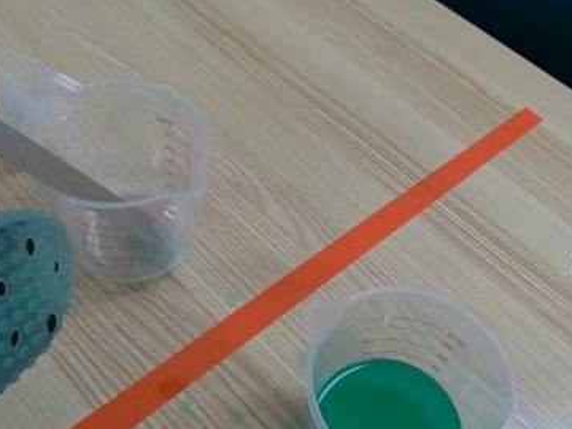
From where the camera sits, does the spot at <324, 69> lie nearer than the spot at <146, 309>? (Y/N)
N
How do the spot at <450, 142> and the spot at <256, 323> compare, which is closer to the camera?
spot at <256, 323>
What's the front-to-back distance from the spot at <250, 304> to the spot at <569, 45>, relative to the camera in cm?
19.4
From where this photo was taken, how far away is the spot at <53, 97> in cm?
36.4
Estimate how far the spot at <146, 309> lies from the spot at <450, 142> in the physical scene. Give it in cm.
26.5
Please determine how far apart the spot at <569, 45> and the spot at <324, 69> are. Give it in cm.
24.8
